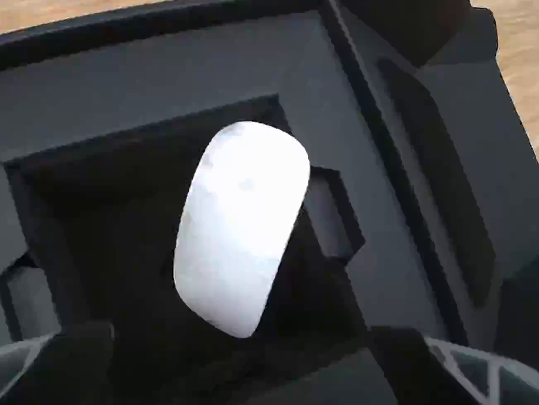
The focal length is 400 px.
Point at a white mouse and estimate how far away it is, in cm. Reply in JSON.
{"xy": [254, 169], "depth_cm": 18.2}
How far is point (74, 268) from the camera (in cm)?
21.4
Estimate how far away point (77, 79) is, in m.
0.16
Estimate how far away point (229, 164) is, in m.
0.19
